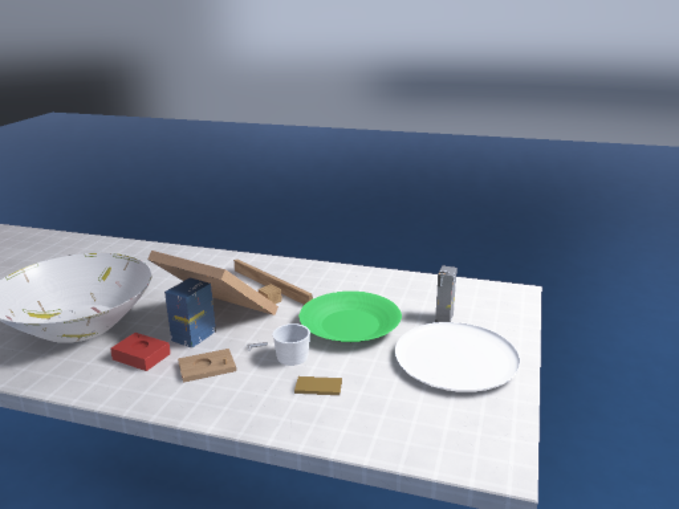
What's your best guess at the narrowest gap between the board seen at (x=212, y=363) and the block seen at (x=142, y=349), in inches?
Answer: 1.1 inches
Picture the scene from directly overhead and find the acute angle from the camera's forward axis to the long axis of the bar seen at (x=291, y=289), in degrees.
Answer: 45 deg
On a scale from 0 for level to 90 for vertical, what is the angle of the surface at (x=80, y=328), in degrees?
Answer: 49 deg
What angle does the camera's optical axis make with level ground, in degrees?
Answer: 24 deg
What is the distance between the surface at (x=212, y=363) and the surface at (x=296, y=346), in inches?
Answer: 5.1 inches
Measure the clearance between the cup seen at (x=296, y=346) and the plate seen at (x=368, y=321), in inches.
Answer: 0.7 inches
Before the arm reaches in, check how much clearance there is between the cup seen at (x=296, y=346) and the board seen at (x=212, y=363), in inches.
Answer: 2.5 inches
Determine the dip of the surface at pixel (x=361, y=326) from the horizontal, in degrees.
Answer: 0 deg
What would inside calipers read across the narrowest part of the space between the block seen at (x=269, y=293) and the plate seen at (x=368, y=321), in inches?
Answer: 2.7 inches
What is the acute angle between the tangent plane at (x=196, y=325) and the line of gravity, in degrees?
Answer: 0 deg
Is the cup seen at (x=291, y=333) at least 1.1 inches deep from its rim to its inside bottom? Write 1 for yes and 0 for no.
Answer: 1
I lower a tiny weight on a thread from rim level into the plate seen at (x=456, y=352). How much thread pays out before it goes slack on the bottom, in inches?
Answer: 0.4 inches
